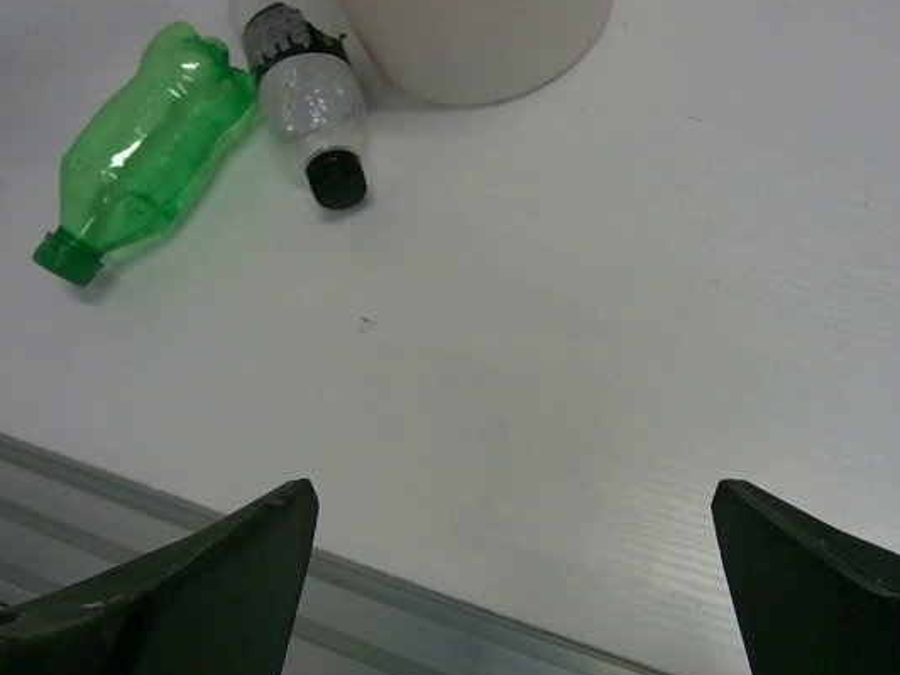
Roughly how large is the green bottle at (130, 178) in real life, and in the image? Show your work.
Real size ~ 15.8 cm
Edges: (56, 275), (227, 52)
Size in pixels = sqrt((227 - 56)**2 + (275 - 52)**2) = 281 px
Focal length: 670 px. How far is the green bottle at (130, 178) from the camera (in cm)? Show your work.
Depth = focal length * real size / size in pixels = 670 * 15.8 / 281 = 37.7 cm
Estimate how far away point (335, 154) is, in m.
0.349
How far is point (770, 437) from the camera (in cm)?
29.0
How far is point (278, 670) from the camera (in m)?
0.127
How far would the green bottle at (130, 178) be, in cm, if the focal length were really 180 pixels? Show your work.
Depth = focal length * real size / size in pixels = 180 * 15.8 / 281 = 10.1 cm
